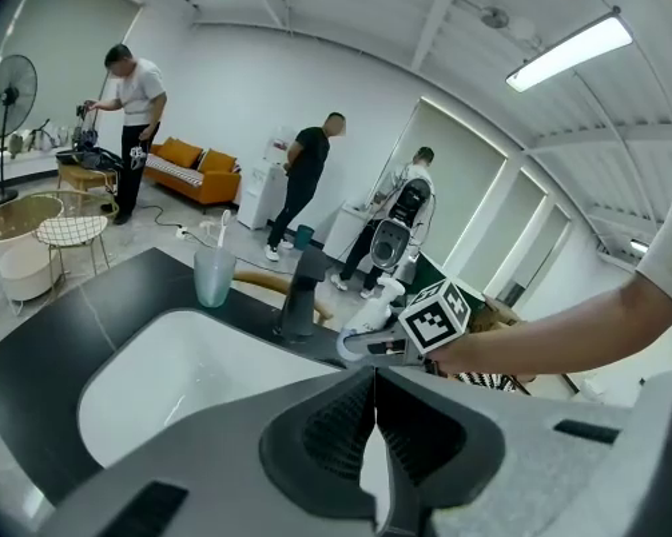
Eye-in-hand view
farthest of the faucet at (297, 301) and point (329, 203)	point (329, 203)
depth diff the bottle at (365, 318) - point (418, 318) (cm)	8.8
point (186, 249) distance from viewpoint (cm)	165.2
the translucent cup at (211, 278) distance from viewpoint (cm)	35.4
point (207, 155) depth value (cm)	246.0
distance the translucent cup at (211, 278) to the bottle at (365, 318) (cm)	28.7
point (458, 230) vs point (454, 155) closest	point (454, 155)
